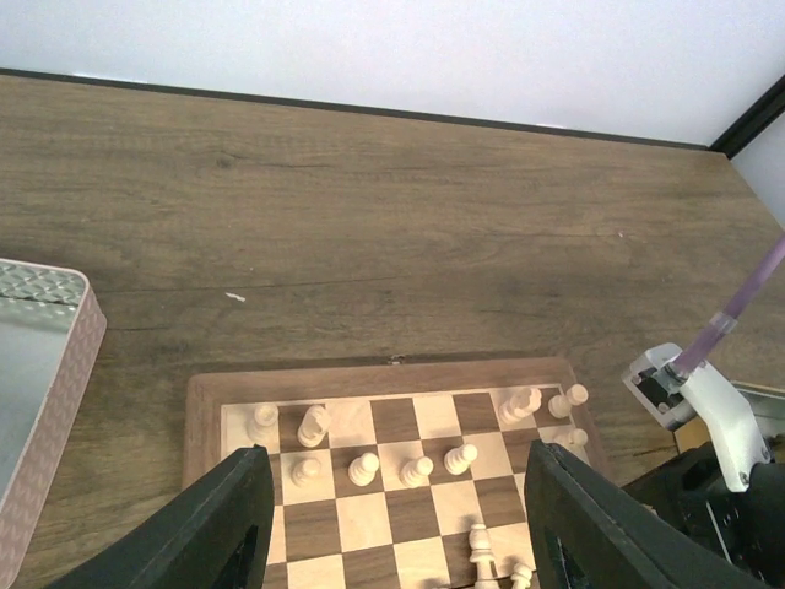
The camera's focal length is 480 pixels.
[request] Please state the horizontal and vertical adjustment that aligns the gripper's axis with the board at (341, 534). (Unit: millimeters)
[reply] 33 left; 167 down
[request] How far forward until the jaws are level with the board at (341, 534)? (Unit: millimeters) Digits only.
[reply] 121
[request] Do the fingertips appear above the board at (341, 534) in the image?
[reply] yes
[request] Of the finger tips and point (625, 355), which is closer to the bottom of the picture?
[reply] the finger tips
